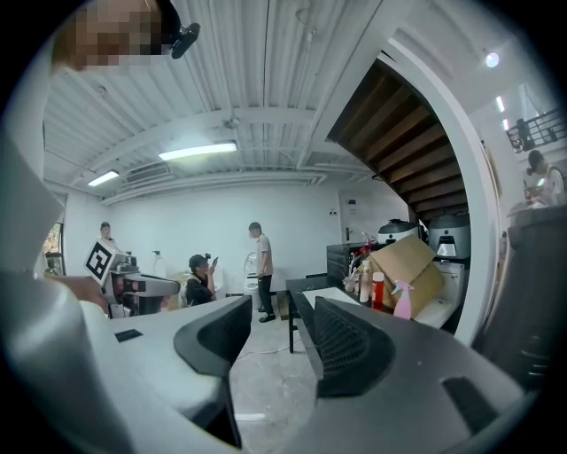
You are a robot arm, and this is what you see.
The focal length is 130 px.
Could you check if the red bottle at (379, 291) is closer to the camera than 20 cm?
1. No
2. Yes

1

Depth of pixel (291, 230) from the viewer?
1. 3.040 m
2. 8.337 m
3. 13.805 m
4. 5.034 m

1

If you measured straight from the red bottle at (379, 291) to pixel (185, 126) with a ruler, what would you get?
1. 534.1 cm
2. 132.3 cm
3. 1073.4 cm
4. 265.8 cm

4

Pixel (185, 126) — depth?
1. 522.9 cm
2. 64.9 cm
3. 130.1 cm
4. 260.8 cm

3

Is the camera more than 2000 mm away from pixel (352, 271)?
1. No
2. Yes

1

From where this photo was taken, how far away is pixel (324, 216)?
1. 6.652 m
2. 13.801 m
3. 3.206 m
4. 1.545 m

3

